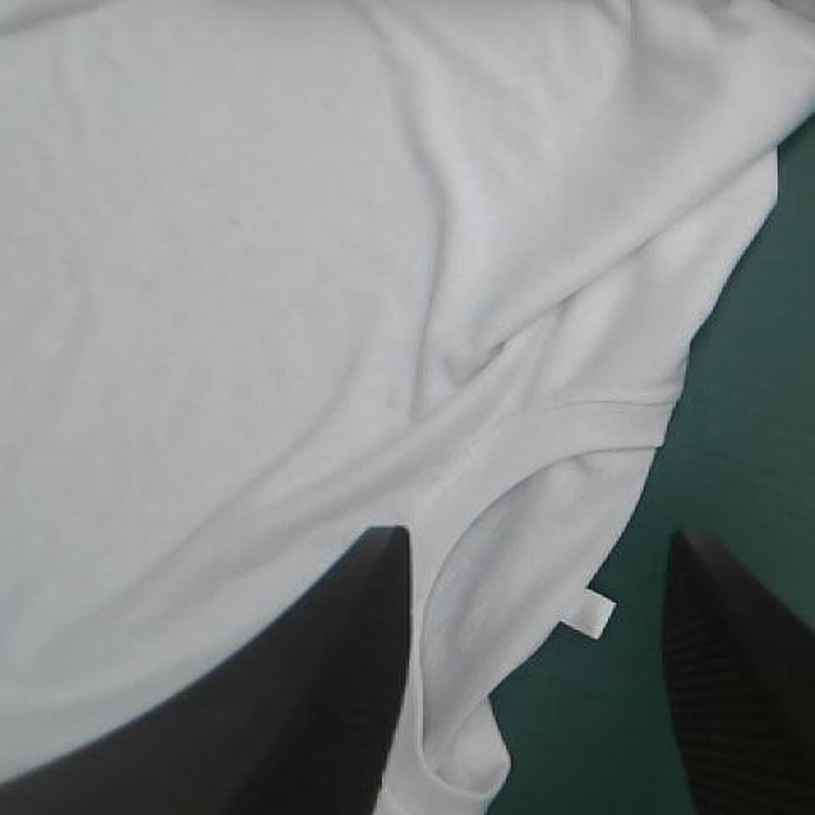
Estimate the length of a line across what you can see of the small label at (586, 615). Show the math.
Physical size ≈ 1.6 cm
Edge pixels: (579, 631), (598, 593)
Size in pixels = sqrt((598 - 579)^2 + (631 - 593)^2) = 42 px
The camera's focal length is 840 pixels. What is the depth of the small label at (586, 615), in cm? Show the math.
Distance = focal length * physical size / size in pixels = 840 * 1.6 / 42 = 32.0 cm
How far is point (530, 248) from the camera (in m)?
0.345
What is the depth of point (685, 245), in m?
0.333
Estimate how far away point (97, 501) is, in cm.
35.3
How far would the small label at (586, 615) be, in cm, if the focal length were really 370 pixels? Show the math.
Distance = focal length * physical size / size in pixels = 370 * 1.6 / 42 = 14.1 cm
